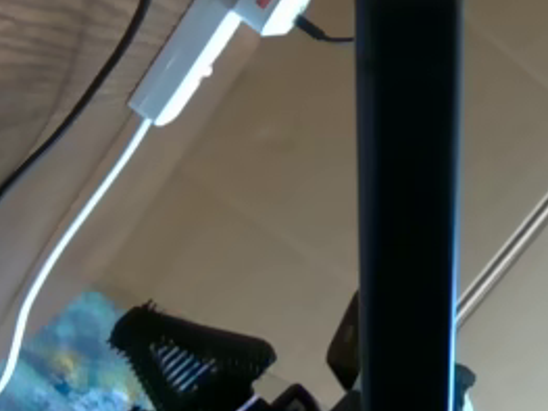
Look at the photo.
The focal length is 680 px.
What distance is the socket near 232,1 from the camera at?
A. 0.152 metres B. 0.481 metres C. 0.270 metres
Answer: B. 0.481 metres
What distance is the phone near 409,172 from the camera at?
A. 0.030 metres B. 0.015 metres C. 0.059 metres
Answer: C. 0.059 metres
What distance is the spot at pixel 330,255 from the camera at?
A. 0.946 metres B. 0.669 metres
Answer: A. 0.946 metres
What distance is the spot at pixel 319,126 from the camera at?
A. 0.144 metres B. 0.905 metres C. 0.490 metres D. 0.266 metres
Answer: B. 0.905 metres
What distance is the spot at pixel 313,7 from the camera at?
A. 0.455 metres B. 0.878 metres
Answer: B. 0.878 metres
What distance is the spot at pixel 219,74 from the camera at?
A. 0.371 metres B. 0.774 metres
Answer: B. 0.774 metres
